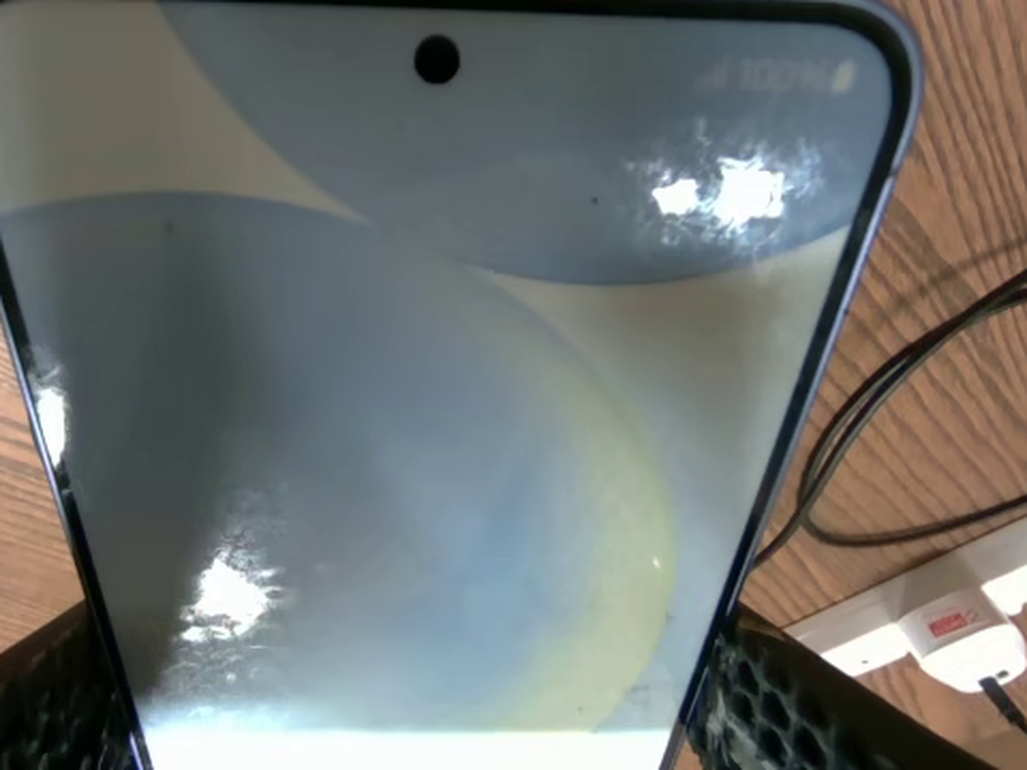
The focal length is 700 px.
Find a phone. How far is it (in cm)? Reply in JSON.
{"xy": [422, 249], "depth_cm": 6.0}
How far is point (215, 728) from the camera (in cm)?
8.8
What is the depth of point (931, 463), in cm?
34.2
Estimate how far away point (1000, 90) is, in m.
0.213
